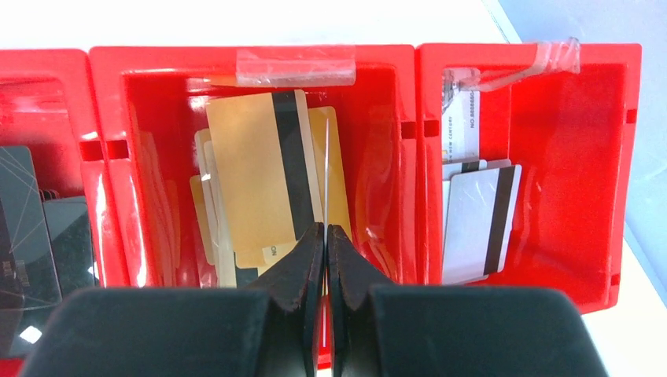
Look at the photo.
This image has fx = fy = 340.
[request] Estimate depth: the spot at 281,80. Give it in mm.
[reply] Around 123 millimeters.
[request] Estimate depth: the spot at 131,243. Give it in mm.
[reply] Around 124 millimeters.
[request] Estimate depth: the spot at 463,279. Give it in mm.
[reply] Around 247 millimeters.
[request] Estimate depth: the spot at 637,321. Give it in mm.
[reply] Around 310 millimeters.
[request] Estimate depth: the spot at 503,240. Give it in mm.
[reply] Around 245 millimeters.
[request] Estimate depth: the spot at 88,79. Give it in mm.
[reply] Around 112 millimeters.
